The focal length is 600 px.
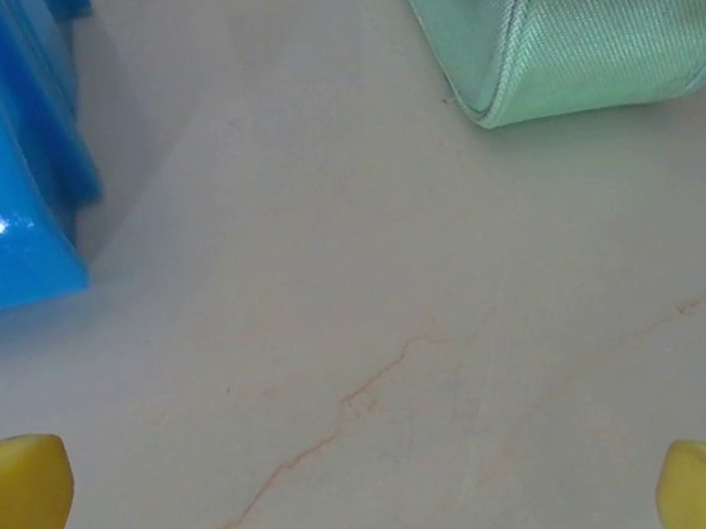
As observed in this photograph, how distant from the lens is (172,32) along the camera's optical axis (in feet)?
0.99

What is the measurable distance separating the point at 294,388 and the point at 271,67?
16.3 cm

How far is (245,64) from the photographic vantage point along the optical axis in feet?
0.94

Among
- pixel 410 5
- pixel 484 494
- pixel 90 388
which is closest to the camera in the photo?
pixel 484 494

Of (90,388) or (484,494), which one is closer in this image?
(484,494)

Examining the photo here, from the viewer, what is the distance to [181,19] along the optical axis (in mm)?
308

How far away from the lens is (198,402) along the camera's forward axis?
19.0 centimetres

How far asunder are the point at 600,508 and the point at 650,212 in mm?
115

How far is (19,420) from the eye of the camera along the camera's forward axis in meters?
0.19

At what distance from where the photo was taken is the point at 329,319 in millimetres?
205

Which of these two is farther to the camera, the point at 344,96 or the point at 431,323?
the point at 344,96

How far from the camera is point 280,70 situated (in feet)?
0.92

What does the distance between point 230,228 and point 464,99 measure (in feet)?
0.36

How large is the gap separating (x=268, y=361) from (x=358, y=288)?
0.04 meters

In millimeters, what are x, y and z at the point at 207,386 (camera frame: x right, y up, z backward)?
(-47, -39, -193)

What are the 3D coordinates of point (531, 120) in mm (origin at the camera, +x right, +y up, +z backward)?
(77, 62, -256)

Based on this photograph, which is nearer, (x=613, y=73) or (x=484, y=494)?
(x=484, y=494)

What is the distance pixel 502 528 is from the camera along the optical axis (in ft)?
0.54

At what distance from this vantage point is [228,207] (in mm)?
235

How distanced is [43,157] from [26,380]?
77 millimetres

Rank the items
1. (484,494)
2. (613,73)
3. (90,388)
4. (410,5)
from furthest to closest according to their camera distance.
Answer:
(410,5), (613,73), (90,388), (484,494)

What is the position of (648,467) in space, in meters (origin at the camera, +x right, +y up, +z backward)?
(0.086, -0.059, -0.173)

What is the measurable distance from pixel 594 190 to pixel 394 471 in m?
0.14
